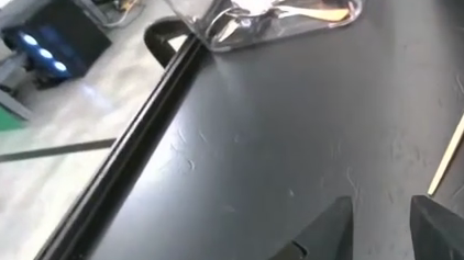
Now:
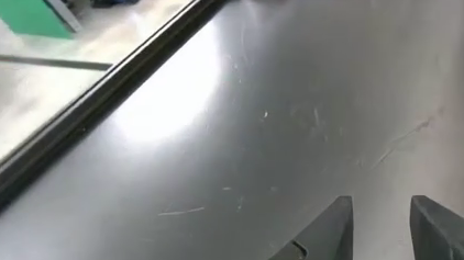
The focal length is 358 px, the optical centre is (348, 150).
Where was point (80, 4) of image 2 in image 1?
[25, 90]
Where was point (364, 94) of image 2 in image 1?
[395, 144]
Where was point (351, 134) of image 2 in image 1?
[398, 196]
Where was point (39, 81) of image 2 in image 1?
[0, 181]
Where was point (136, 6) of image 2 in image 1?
[85, 78]
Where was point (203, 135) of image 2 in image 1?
[226, 233]
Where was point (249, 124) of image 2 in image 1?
[275, 208]
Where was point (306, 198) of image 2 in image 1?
out of view
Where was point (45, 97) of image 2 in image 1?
[9, 195]
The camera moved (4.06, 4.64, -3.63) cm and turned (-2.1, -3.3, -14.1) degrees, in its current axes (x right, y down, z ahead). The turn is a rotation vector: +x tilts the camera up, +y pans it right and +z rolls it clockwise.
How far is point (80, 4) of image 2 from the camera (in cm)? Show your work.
In image 1: (25, 90)
Lens distortion: too large to triangulate
Depth by eye: about 305.7 cm
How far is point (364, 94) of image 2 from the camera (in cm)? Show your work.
In image 1: (395, 144)
Lens distortion: small
With the camera's turn undone = (395, 144) rotated by (2.1, 3.3, 14.1) degrees = (418, 145)
Disparity in x = 418 - 364 = 54 px
Pixels from centre = 418 - 348 = 70 px
Depth = (focal length * move right - pixels from centre * move ahead) / disparity = (358 * 4.06 - 70 * (-3.63)) / 54 = (1453.48 - (-254.1)) / 54 = 1707.58 / 54 = 31.6 cm
